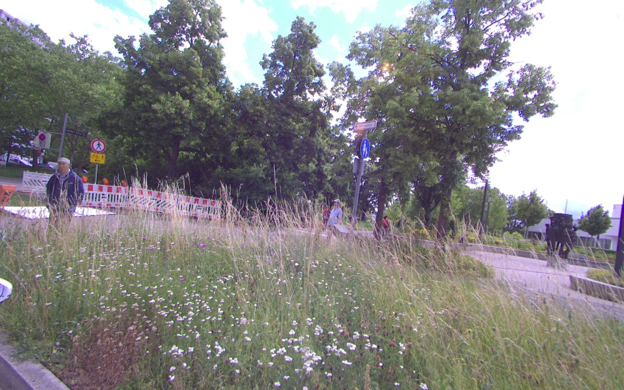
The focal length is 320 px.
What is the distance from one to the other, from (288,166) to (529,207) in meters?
27.1

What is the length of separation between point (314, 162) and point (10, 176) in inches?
1110

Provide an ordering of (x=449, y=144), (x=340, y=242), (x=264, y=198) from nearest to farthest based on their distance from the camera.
1. (x=340, y=242)
2. (x=449, y=144)
3. (x=264, y=198)

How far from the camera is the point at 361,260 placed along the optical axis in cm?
508

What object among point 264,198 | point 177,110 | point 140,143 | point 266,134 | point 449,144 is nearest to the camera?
point 449,144

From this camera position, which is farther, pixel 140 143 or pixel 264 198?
pixel 140 143

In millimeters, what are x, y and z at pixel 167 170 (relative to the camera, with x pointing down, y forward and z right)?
(-1938, 19285, -8795)

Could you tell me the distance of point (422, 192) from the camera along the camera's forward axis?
91.3 ft

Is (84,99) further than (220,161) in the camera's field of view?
Yes

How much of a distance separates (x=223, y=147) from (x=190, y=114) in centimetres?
266

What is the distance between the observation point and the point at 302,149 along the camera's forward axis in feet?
59.8

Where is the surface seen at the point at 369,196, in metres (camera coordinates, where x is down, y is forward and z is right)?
(-1.10, 53.00, 9.22)

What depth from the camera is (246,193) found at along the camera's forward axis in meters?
16.5

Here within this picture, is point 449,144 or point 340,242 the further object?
point 449,144

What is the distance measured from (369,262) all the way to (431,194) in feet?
76.8

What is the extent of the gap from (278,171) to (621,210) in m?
15.9

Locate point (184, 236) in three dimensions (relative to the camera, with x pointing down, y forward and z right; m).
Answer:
(0.47, 4.79, -1.93)

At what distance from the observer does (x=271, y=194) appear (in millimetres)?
18185

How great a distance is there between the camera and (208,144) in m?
17.1

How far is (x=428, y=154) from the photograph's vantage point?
1505cm

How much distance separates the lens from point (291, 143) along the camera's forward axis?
18810 mm

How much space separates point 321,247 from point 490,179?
2516cm

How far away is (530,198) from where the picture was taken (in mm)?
31829
